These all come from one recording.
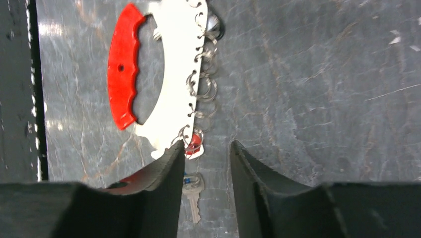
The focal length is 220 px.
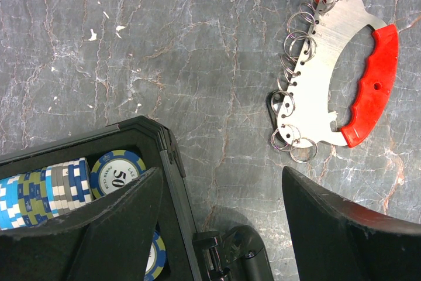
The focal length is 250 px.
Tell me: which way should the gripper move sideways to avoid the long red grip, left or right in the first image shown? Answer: right
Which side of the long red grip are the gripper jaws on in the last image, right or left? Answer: left
